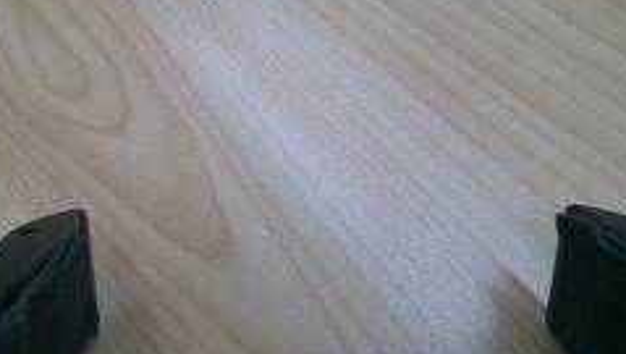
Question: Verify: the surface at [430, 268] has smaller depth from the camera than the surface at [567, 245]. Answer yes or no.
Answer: no

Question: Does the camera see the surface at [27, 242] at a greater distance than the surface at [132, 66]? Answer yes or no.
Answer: no

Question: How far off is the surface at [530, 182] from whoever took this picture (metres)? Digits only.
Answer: 0.118

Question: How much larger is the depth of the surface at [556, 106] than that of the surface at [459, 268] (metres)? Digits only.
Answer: 0.022

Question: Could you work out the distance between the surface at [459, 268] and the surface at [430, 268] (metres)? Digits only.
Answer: 0.005

